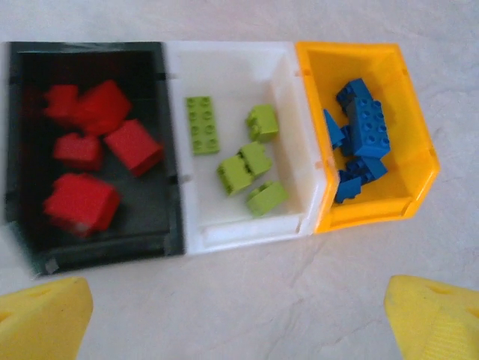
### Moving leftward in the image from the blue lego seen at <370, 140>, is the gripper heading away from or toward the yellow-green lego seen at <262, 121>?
toward

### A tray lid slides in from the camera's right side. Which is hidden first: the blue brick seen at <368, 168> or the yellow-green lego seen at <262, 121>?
the blue brick

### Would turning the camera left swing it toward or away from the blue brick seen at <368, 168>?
away from

